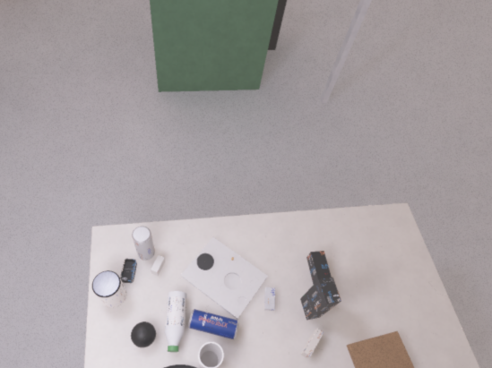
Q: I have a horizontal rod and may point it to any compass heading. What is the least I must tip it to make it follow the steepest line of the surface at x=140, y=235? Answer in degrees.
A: 0
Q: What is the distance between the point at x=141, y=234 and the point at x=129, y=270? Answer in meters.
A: 0.15
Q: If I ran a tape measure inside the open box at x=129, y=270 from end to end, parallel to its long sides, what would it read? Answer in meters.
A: 0.06
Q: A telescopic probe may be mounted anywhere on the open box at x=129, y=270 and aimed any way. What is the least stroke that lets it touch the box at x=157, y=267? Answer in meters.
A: 0.05
